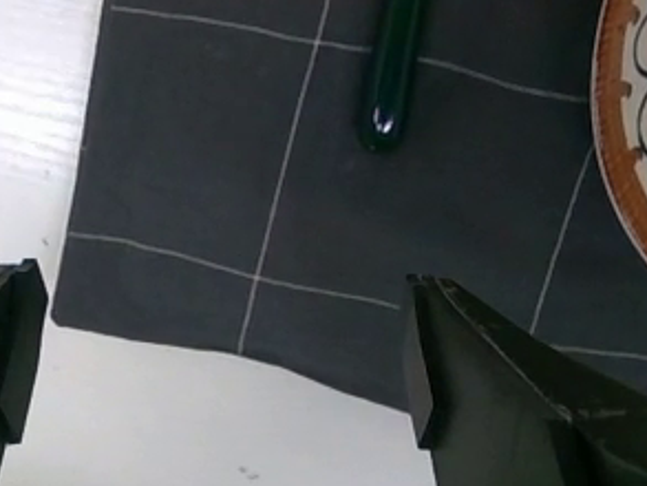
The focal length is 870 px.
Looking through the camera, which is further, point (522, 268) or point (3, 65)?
point (522, 268)

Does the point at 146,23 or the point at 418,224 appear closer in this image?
the point at 146,23

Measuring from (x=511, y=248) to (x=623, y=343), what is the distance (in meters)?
0.056

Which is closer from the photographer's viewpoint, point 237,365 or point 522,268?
point 522,268

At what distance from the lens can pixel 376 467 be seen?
367 millimetres

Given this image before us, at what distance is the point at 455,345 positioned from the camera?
123 millimetres

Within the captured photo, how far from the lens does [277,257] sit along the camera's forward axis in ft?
1.022

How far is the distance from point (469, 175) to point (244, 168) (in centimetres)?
7.6

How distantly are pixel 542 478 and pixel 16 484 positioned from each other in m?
0.350

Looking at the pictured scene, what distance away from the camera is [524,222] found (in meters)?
0.300

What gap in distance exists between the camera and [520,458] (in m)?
0.095

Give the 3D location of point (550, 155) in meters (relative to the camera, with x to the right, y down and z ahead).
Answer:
(0.074, -0.029, 0.289)

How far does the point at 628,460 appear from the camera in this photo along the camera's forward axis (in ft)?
0.243

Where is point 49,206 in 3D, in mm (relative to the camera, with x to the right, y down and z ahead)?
(-101, -13, 313)

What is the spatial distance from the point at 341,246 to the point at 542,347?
0.650ft

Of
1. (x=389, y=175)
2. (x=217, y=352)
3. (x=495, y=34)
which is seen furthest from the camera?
(x=217, y=352)

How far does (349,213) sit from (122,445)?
152 millimetres

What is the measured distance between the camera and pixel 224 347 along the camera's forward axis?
1.099 feet

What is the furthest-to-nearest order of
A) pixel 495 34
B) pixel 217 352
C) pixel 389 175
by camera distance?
pixel 217 352, pixel 389 175, pixel 495 34

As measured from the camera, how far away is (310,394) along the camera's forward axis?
1.148 feet

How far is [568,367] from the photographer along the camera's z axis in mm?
104

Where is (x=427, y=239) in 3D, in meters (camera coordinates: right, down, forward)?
(0.035, -0.001, 0.305)

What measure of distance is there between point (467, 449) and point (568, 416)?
0.104 ft
